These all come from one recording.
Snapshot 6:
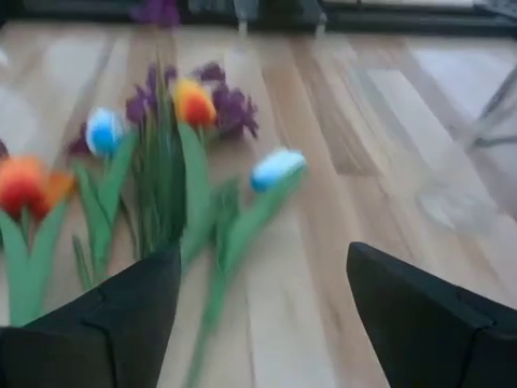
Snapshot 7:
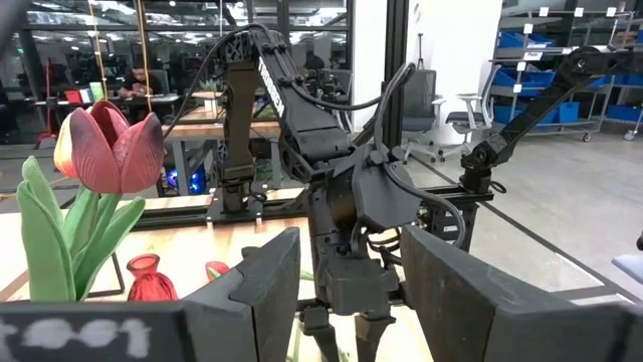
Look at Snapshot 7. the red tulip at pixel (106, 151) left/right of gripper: Left
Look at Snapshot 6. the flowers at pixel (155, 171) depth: 25cm
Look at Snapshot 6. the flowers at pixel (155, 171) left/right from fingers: 7cm left
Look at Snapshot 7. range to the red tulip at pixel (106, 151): 16cm
